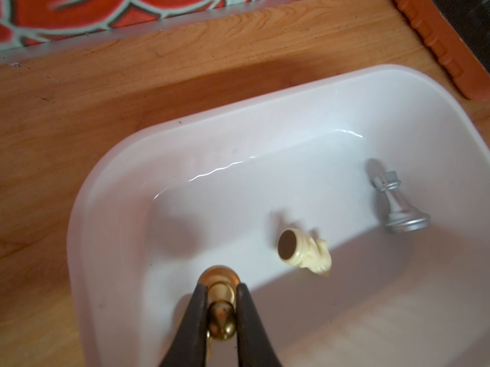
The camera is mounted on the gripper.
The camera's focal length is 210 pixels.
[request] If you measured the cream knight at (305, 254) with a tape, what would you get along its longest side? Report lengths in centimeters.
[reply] Roughly 4.4 centimeters at its longest.
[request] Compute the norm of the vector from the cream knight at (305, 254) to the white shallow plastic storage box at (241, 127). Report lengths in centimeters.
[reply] It's about 9.3 centimeters.
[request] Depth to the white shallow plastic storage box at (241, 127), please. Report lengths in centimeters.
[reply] I'd estimate 13.0 centimeters.
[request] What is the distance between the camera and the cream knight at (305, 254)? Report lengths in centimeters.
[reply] 14.4 centimeters, roughly.
